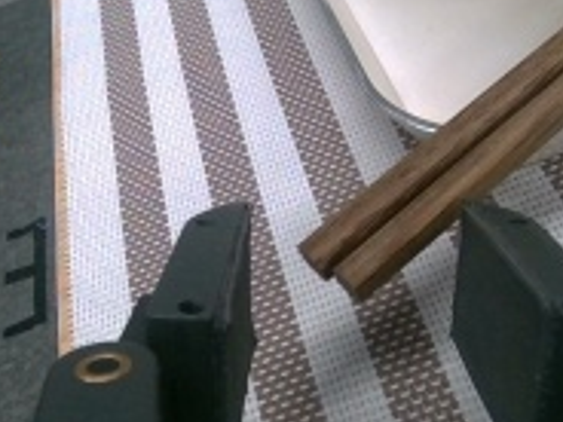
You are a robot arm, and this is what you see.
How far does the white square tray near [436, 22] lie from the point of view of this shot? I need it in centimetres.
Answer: Close to 16.1 cm.
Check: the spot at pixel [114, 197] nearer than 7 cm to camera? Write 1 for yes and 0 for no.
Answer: 0
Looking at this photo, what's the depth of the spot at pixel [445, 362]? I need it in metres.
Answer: 0.116 m or so.
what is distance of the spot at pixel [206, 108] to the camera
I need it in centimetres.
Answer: About 17.2 cm.
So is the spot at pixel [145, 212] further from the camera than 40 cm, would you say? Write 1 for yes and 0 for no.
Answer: 0
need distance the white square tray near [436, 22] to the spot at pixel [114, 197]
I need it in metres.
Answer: Around 0.089 m, point to point.
